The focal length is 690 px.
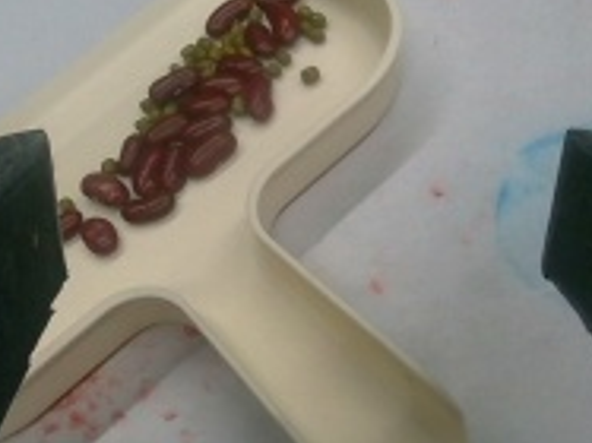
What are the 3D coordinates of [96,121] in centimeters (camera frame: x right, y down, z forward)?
(-6.2, -3.1, 21.1)

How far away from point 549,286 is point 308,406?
0.059 metres

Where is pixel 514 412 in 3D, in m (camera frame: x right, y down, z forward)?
(0.044, 0.038, 0.140)

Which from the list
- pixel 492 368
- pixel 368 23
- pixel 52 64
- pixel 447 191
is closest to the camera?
pixel 492 368

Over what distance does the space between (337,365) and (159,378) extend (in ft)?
0.138

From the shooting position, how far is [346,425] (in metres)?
0.146

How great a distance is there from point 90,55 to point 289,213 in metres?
0.099

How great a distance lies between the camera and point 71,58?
0.232m

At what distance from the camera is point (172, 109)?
0.200m

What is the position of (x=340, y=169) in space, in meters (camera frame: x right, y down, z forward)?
(0.011, -0.014, 0.181)

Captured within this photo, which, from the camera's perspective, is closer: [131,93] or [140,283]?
[140,283]

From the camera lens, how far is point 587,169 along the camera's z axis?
0.099 metres

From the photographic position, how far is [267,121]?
7.66 inches

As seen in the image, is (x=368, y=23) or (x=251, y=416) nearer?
(x=251, y=416)

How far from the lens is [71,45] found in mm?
236

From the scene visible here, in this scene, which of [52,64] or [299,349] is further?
[52,64]

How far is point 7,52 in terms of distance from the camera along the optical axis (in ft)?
0.796

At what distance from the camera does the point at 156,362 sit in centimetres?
16.3

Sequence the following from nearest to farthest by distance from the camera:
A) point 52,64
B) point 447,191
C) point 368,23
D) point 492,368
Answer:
point 492,368 → point 447,191 → point 368,23 → point 52,64

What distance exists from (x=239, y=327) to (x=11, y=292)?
8.0 cm

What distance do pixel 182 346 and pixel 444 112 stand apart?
3.58 inches

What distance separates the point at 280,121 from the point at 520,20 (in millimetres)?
73

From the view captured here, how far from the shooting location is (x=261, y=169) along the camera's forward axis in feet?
0.612
